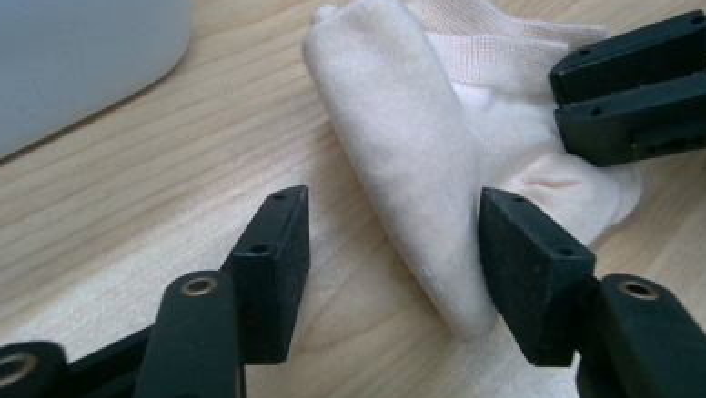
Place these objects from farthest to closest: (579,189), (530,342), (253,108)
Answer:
1. (253,108)
2. (579,189)
3. (530,342)

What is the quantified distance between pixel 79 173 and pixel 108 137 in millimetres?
14

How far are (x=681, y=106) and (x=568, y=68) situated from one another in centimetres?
3.0

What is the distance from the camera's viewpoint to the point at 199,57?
0.143 meters

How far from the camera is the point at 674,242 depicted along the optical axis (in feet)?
0.406

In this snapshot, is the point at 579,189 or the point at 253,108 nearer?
the point at 579,189

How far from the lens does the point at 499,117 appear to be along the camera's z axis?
10.5 cm

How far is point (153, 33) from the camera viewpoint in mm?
118

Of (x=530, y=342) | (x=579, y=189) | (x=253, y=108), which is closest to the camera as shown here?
(x=530, y=342)

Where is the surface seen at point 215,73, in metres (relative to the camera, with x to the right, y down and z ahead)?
(-0.049, -0.044, 0.140)

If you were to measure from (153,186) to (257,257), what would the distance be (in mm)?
65

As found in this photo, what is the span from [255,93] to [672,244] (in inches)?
5.71

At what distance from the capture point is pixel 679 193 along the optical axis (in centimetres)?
13.4

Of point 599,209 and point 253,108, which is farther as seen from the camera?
point 253,108

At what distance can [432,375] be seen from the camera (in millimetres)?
98

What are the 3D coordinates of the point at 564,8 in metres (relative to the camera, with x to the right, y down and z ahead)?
(0.099, -0.089, 0.181)

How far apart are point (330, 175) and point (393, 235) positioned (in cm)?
4.2

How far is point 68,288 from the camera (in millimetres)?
100

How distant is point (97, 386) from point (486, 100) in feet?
0.338

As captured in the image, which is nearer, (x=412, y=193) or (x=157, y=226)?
(x=412, y=193)

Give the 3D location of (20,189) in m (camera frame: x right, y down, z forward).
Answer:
(-0.093, -0.003, 0.111)

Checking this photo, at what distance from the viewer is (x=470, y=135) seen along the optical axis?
93 mm

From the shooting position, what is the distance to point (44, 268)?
0.101m
